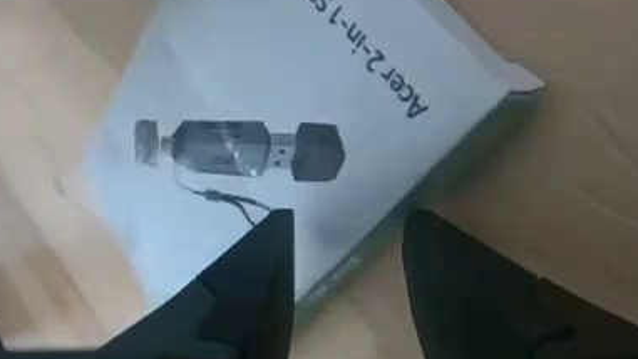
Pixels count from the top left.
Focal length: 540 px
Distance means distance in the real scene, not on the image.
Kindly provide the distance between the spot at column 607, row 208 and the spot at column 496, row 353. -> Between the spot at column 607, row 208 and the spot at column 496, row 353, the distance is 3.4 cm.
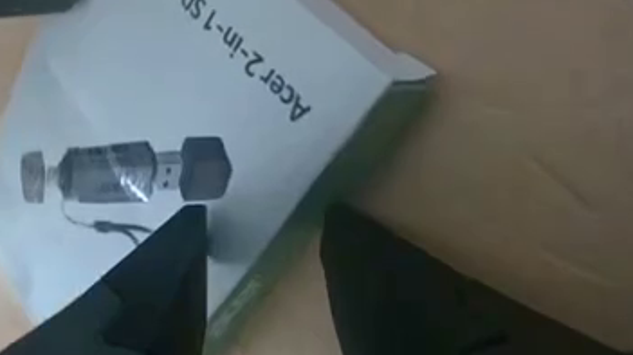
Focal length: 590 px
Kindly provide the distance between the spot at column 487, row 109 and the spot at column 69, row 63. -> Between the spot at column 487, row 109 and the spot at column 69, row 63, the distance is 9.7 cm.
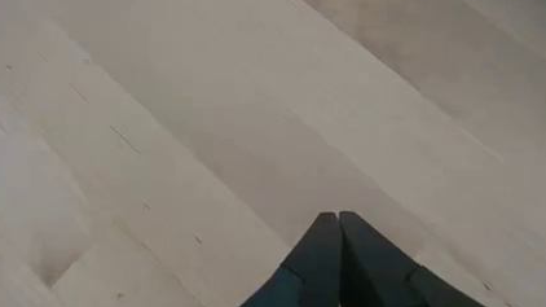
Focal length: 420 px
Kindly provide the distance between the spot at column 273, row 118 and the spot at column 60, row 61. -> Between the spot at column 273, row 118 and the spot at column 60, row 61, the distance is 11.9 cm.
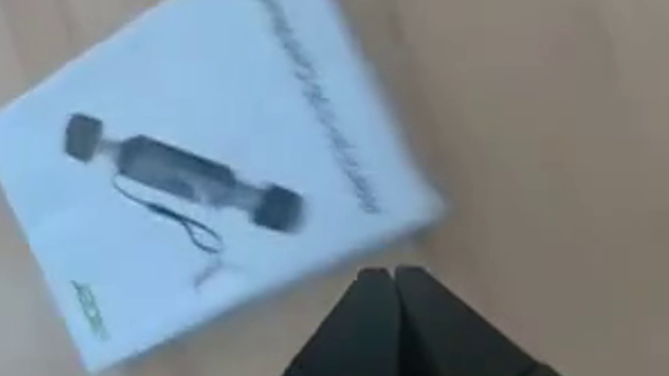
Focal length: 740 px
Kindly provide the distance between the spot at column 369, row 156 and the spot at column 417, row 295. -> Between the spot at column 369, row 156 and the spot at column 417, row 295, the distance is 9.1 cm.
